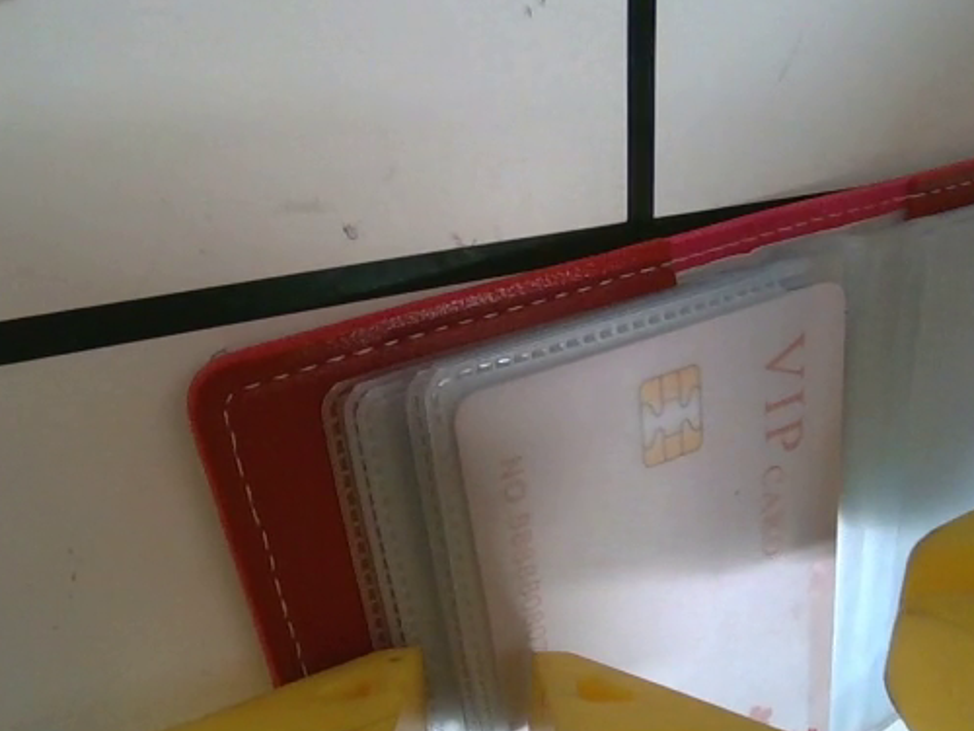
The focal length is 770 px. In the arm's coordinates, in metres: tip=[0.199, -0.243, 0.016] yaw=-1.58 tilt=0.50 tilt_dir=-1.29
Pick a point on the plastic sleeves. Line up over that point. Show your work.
Plastic sleeves: pixel (404, 519)
Spot straight below the gripper: (477, 687)
Error right in the image ~ -0.008 m
Error up in the image ~ 0.023 m
Image right, in the arm's axes = (cos(yaw), sin(yaw)) = (cos(-1.58), sin(-1.58)) = (-0.009, -1.000)
Image up, in the arm's axes = (-sin(yaw), cos(yaw)) = (1.000, -0.009)
Move = error right * image right + error up * image up = -0.008 * (-0.009, -1.000) + 0.023 * (1.000, -0.009) = (0.023, 0.008) m
Target = tip + move = (0.199, -0.243) + (0.023, 0.008) = (0.222, -0.235) m
Length of the move = sqrt(0.023**2 + 0.008**2) = 0.024 m
Lined up already (within 0.02 m)? 0.024 >= 0.02, so no
